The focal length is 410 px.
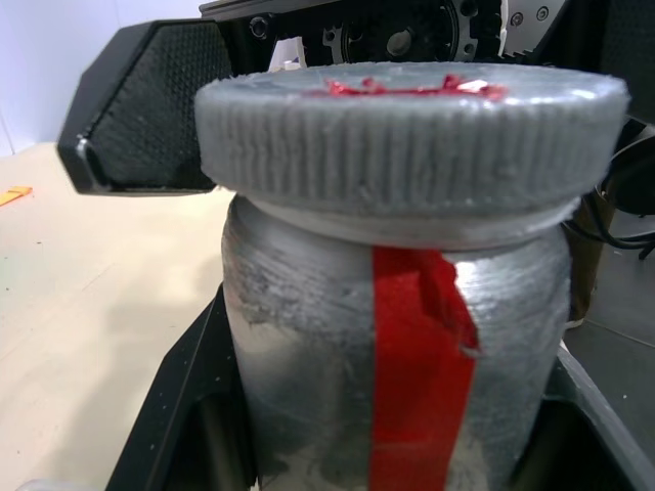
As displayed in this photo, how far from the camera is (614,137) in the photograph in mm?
53

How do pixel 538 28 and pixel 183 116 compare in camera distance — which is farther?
pixel 538 28

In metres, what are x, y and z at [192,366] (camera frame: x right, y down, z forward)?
(-0.021, 0.019, 0.063)

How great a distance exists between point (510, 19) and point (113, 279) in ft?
1.172

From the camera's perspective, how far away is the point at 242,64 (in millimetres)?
84

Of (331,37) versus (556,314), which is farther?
(331,37)

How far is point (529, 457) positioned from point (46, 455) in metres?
0.251

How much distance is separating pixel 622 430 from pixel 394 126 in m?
0.055

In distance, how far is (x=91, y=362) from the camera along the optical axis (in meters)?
0.273

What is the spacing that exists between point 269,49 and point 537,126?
62mm

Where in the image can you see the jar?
(394, 348)

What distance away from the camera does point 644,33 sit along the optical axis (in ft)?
0.240

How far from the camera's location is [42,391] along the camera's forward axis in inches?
9.90

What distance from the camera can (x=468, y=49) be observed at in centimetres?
10.7

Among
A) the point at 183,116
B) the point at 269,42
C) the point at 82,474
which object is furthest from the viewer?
the point at 82,474

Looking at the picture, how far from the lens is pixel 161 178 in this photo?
0.063m

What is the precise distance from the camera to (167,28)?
6.1 centimetres

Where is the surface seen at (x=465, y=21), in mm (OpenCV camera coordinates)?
(36, -58, 103)
